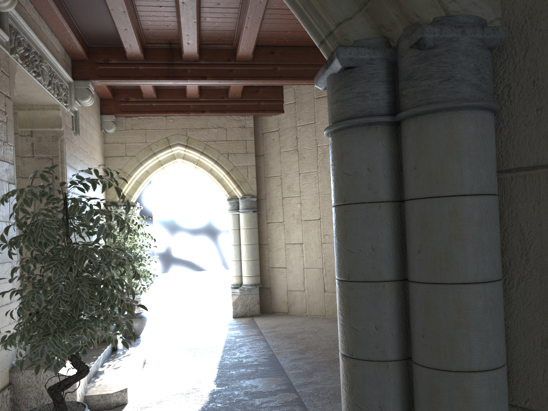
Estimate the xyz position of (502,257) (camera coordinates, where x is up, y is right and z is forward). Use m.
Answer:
(-0.15, 0.67, 1.40)

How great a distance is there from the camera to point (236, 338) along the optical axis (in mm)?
5509

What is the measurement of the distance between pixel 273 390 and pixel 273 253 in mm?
3582

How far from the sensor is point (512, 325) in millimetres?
1376

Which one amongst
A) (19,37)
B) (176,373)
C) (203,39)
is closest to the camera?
(19,37)

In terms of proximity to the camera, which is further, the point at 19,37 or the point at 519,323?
the point at 19,37

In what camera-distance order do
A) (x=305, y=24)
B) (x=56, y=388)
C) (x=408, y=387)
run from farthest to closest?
(x=56, y=388)
(x=305, y=24)
(x=408, y=387)

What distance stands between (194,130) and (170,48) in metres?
1.73

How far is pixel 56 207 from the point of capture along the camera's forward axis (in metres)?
2.51

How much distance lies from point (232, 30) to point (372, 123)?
4090 mm

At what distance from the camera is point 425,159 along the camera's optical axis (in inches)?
51.6

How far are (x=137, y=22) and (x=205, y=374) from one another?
337cm

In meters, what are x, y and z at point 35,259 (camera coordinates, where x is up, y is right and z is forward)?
(-0.27, -1.20, 2.41)

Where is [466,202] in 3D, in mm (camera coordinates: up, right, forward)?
(7, 507, 1268)

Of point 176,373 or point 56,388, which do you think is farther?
point 176,373

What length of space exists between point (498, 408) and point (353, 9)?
46.8 inches

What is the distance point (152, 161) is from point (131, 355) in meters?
3.24

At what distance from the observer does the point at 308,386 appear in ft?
12.1

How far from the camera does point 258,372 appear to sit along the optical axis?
414cm

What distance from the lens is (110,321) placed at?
2.50 metres

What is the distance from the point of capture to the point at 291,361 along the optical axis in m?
4.42

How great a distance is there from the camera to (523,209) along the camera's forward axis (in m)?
1.36
